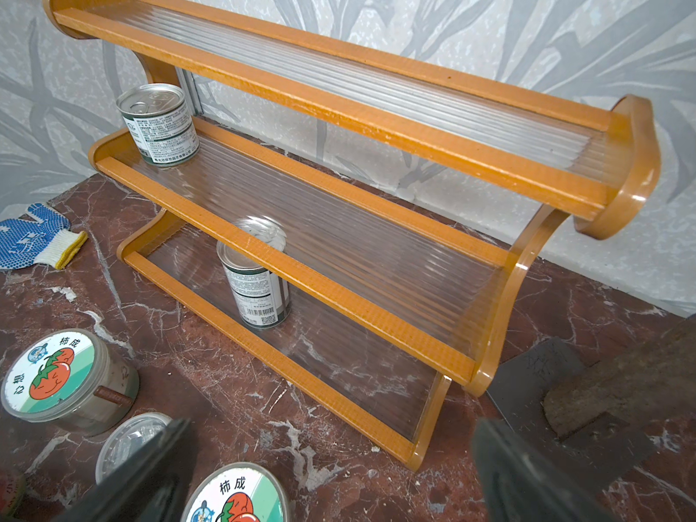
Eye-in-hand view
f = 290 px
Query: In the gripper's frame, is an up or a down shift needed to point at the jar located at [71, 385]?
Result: Down.
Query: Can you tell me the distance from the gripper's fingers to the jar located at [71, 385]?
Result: About 321 mm.
